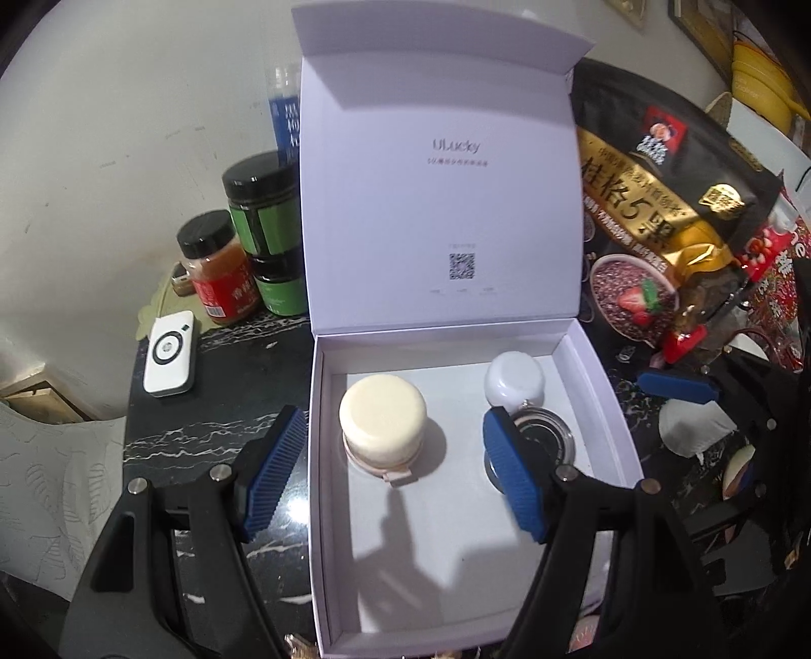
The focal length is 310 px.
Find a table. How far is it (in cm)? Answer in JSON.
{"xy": [203, 431], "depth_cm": 23.0}
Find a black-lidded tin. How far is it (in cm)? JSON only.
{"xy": [548, 439], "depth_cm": 19.8}
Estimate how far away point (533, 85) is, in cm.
18.2
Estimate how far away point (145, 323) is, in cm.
30.4
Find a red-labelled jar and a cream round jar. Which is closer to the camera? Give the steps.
Red-labelled jar: at (218, 269), depth ≈ 25.8 cm
Cream round jar: at (383, 418), depth ≈ 17.5 cm
Compare the depths: 17.5 < 25.8
Answer: cream round jar
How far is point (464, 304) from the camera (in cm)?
23.0
